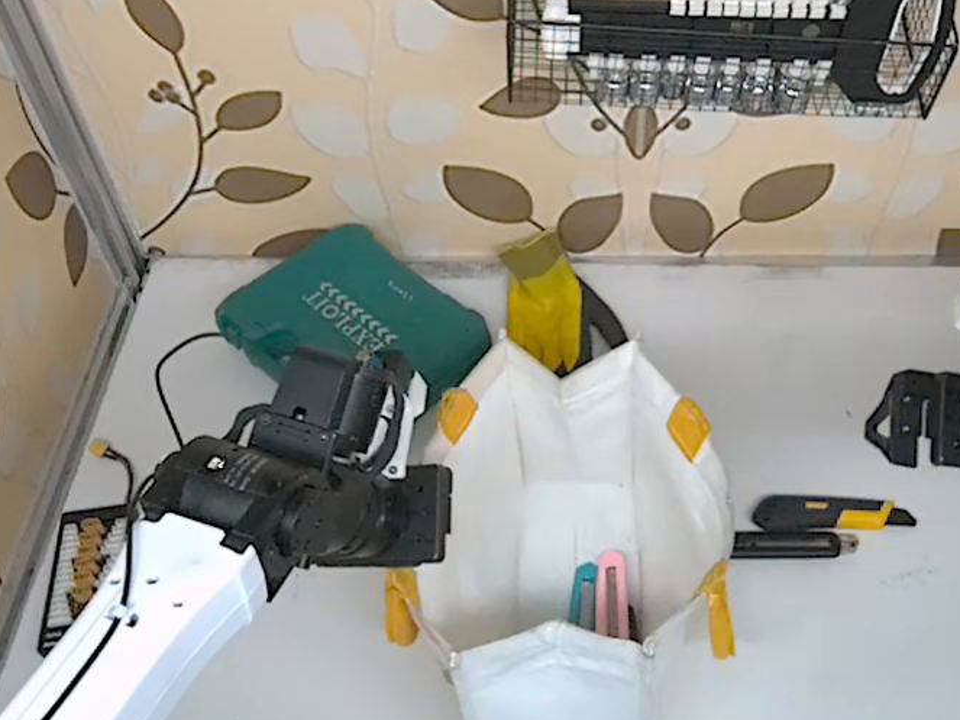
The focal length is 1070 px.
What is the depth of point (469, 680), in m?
0.715
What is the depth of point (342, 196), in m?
1.194
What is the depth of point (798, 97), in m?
0.893
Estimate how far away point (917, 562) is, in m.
1.002
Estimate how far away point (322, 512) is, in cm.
57.3
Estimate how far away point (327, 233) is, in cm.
118.4
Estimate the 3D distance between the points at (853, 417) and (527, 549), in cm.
36.3
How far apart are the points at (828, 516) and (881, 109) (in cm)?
36.9
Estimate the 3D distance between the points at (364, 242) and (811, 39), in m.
0.565
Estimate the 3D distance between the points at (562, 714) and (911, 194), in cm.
72.9
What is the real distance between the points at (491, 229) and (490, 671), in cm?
63.1
